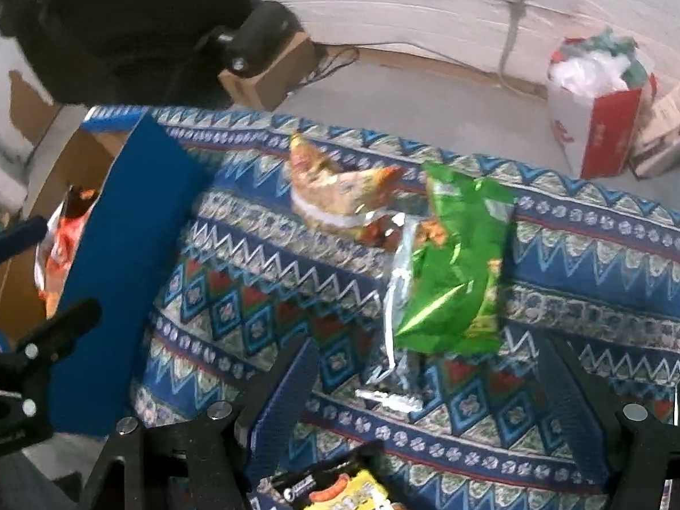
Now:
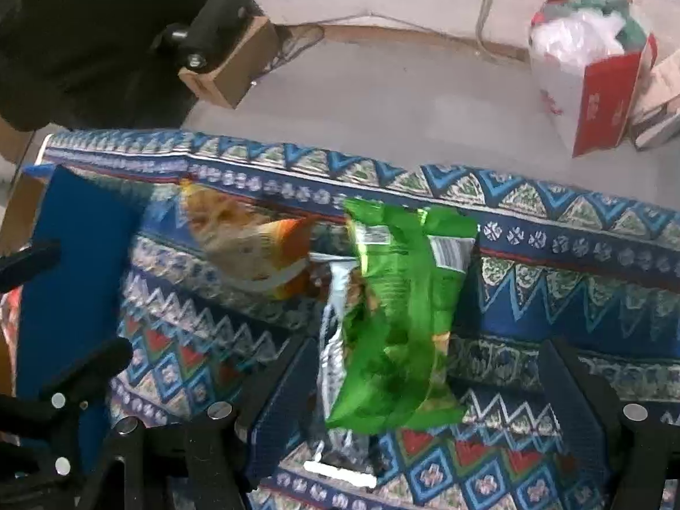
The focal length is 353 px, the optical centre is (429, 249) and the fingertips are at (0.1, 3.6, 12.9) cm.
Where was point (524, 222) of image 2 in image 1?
[549, 198]
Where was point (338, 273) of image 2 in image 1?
[409, 222]
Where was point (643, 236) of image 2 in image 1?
[637, 214]
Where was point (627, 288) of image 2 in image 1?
[626, 252]
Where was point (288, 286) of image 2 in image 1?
[366, 230]
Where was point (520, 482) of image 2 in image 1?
[545, 414]
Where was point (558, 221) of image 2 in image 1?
[574, 198]
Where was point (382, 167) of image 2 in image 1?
[444, 151]
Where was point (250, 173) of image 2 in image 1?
[331, 147]
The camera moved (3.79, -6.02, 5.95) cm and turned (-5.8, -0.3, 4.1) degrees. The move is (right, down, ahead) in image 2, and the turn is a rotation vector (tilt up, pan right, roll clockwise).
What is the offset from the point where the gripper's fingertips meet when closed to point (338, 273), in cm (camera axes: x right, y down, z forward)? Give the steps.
Same point in image 1: (409, 222)
Lens distortion: small
With the camera's turn undone = (409, 222) rotated by (5.8, 0.3, -4.1) degrees = (407, 187)
Disparity in y = 187 - 273 = -86 px
Pixels from centre = 187 - 249 = -62 px
Depth = (focal length * move down - pixels from centre * move ahead) / disparity = (353 * (-6.02) - (-62) * 5.95) / (-86) = (-2125.06 - (-368.9)) / (-86) = -1756.16 / (-86) = 20.4 cm
Right of the camera = (x - centre x) * depth / focal length = (338 - 429) * 20.4 / 353 = -5.3 cm
Down from the camera = (y - centre y) * depth / focal length = (273 - 249) * 20.4 / 353 = 1.4 cm
Offset = (right, down, depth) - fingertips = (-5.3, 1.4, 20.4) - (0.1, 3.6, 12.9) = (-5.4, -2.2, 7.5) cm
Between the fingers? no
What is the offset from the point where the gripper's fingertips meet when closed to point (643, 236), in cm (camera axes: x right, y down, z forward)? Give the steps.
Same point in image 1: (637, 214)
Lens distortion: too large to triangulate
Depth: about 19.6 cm
Right of the camera: about 13.7 cm
Down from the camera: about -0.8 cm
Offset = (right, down, depth) - fingertips = (13.7, -0.8, 19.6) - (0.1, 3.6, 12.9) = (13.6, -4.4, 6.7) cm
Between the fingers? no
